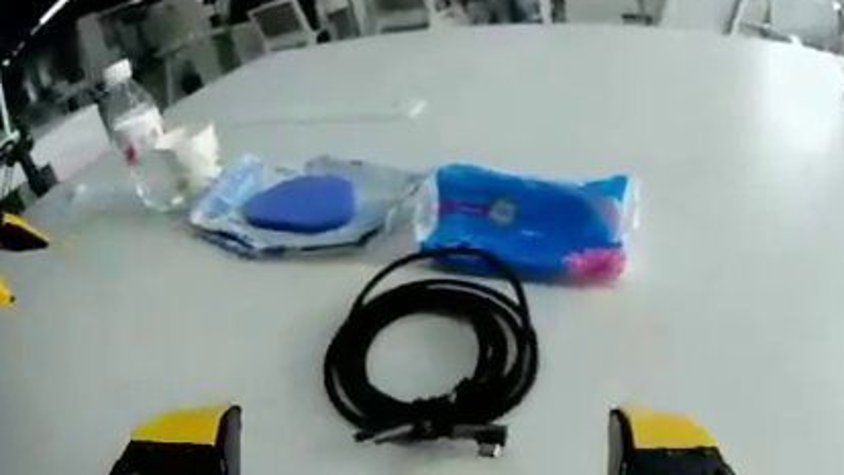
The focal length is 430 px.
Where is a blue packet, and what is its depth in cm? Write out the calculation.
Pixel: (529, 221)
Edges: (421, 217), (629, 232)
Span in pixels = √((629 − 421)² + (232 − 217)²) = 209 px
Actual span ≈ 13.9 cm
Distance = focal length × actual span / span in pixels = 430 × 13.9 / 209 = 28.6 cm
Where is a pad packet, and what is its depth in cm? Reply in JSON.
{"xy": [294, 204], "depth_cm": 36.1}
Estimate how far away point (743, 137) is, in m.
0.354
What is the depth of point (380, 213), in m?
0.335
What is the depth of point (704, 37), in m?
0.711
